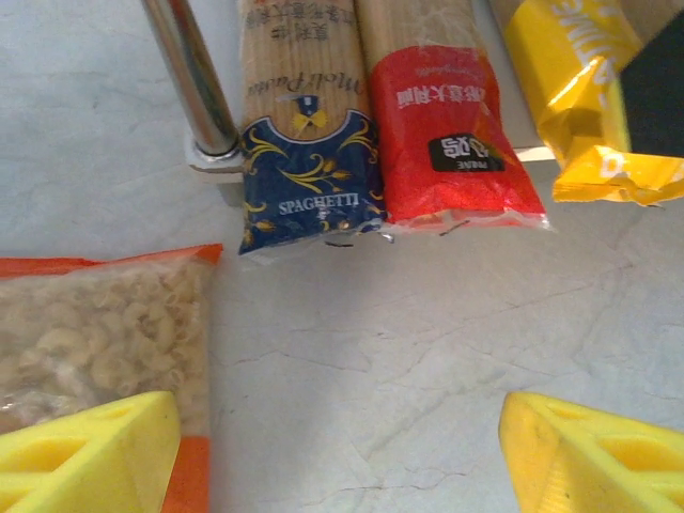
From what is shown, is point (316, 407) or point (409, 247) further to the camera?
point (409, 247)

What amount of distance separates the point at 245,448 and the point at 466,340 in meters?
0.16

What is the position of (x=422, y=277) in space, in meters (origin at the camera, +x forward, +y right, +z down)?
(0.294, 0.061, 0.014)

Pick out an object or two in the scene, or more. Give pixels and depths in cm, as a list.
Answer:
- tan-brown spaghetti pack [305,128]: 22.2 cm
- red pack [449,140]: 20.9 cm

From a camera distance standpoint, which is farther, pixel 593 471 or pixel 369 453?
pixel 369 453

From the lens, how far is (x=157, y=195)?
310mm

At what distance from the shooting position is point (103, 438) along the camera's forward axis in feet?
0.22

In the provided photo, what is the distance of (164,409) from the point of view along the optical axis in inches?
3.40

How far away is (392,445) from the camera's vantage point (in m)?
0.25

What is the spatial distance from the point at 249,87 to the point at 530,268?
0.22m

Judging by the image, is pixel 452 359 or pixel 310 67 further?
pixel 452 359

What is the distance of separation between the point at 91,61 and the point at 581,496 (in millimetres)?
433

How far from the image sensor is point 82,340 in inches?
8.70

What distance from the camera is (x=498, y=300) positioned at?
0.949ft

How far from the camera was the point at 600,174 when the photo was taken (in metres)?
0.22

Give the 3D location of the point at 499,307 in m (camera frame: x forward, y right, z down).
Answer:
(0.288, 0.112, 0.034)

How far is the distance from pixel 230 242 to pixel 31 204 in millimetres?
150

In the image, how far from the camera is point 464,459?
252 millimetres
